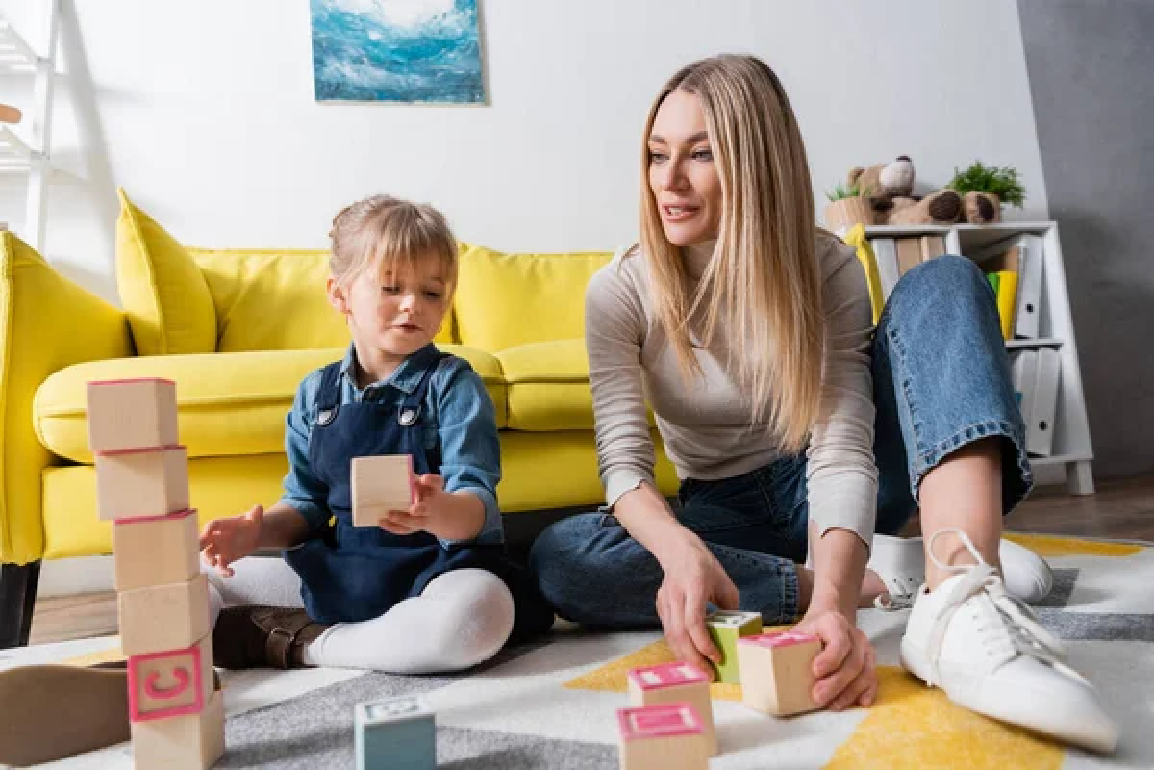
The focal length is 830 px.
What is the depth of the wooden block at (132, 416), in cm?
58.4
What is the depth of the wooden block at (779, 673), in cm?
66.3
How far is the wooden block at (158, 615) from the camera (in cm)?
58.8
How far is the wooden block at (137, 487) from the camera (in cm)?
59.1
